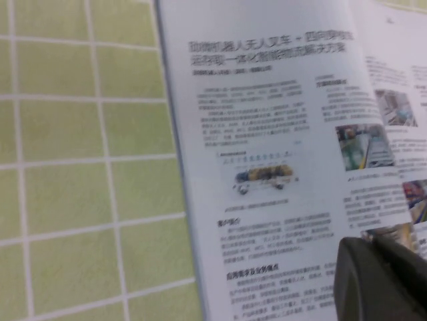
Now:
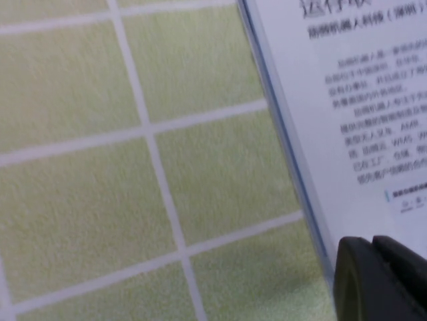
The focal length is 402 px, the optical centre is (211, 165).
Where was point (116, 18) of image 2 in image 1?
[95, 60]
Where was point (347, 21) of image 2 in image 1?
[218, 87]
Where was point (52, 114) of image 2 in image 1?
[55, 98]
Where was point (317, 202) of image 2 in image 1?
[190, 169]
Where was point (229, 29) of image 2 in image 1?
[154, 77]
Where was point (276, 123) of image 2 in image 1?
[173, 127]
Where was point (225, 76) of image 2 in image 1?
[149, 99]
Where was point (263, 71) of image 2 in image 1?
[170, 101]
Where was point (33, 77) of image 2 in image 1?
[47, 79]
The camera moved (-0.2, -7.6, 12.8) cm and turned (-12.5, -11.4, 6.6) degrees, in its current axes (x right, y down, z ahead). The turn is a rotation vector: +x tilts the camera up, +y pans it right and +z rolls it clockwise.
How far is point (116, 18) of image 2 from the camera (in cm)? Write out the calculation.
Same point in image 1: (95, 60)
Lens distortion: small
Without the rotation = (95, 60) rotated by (12.5, 11.4, -6.6) degrees = (156, -24)
Shift in y = -24 - 18 = -42 px
Pixels from centre = -24 - 165 = -189 px
Depth = (focal length * move down - pixels from centre * move ahead) / shift = (402 * (-7.6) - (-189) * 12.8) / (-42) = (-3055.2 - (-2419.2)) / (-42) = -636 / (-42) = 15.1 cm
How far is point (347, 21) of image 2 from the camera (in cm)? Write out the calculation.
Same point in image 1: (218, 87)
Lens distortion: small
Without the rotation = (218, 87) rotated by (12.5, 11.4, -6.6) degrees = (288, -18)
Shift in x = 288 - 347 = -59 px
Pixels from centre = 288 - 211 = 77 px
Depth = (focal length * move right - pixels from centre * move ahead) / shift = (402 * (-0.2) - 77 * 12.8) / (-59) = (-80.4 - 985.6) / (-59) = -1066 / (-59) = 18.1 cm
